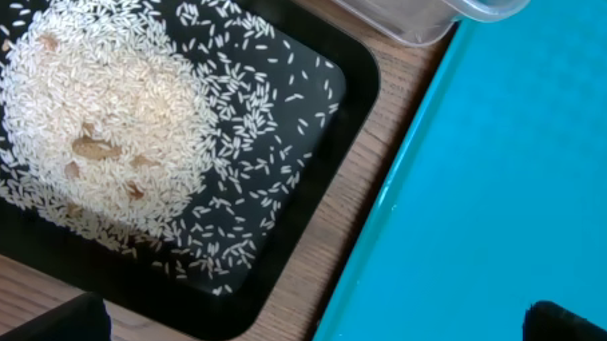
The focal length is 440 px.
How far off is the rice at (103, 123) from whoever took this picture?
Roughly 25.5 cm
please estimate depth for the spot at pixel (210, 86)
Roughly 26.0 cm
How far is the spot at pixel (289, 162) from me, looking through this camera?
Roughly 27.2 cm
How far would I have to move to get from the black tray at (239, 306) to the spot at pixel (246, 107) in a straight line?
Roughly 12.2 cm
